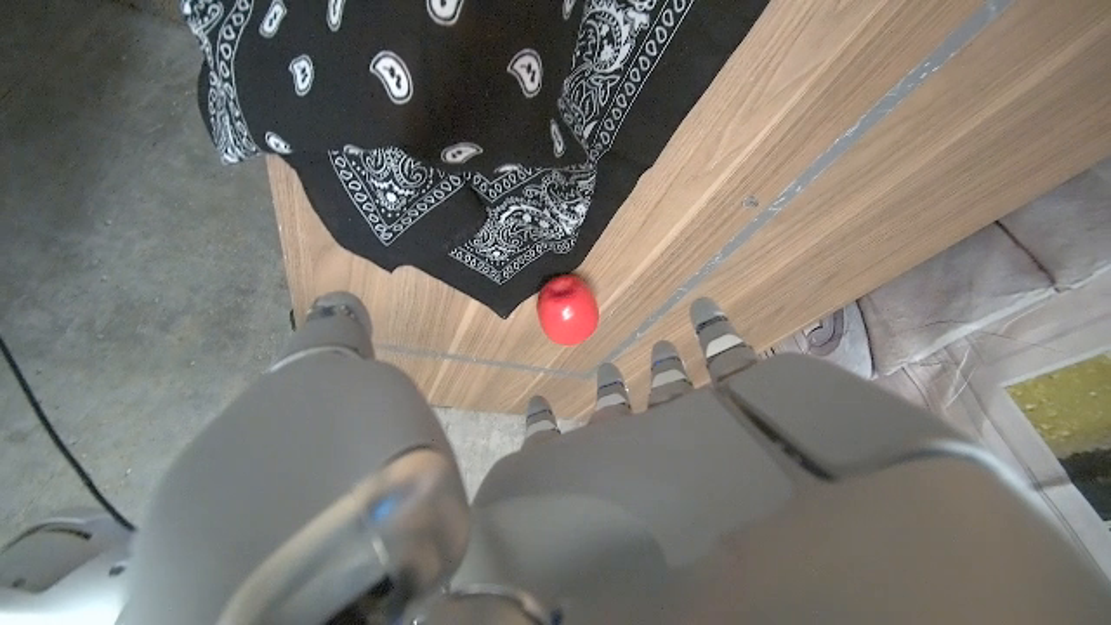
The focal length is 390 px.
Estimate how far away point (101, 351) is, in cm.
65.4
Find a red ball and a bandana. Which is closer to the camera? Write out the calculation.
Red ball: pixel (568, 308), depth ~ 45.1 cm
Bandana: pixel (469, 120), depth ~ 19.4 cm
Compare the depths: 19.4 < 45.1
Closer to the camera: bandana
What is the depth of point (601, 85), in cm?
29.5
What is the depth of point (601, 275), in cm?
48.8
